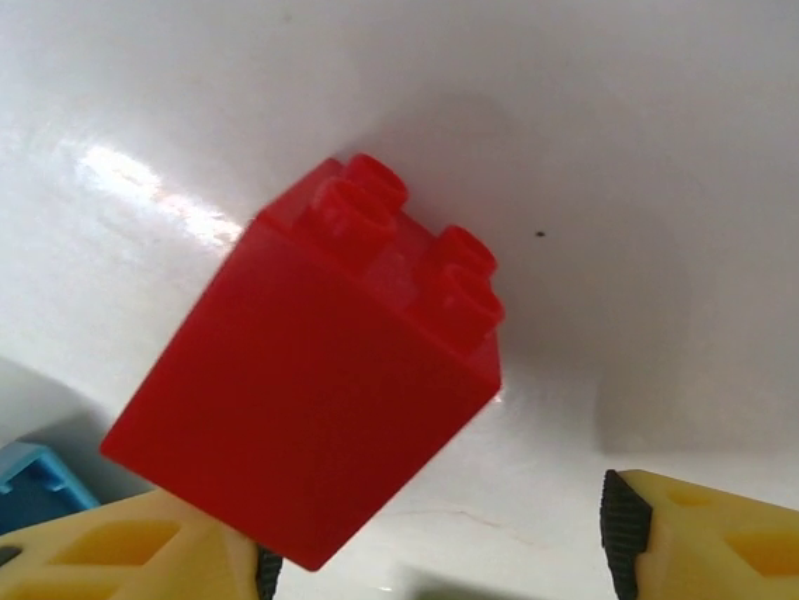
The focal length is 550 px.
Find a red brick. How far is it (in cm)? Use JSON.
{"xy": [316, 394], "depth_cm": 5.8}
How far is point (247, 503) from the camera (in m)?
0.064
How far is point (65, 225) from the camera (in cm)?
8.7
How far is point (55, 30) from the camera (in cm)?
7.5
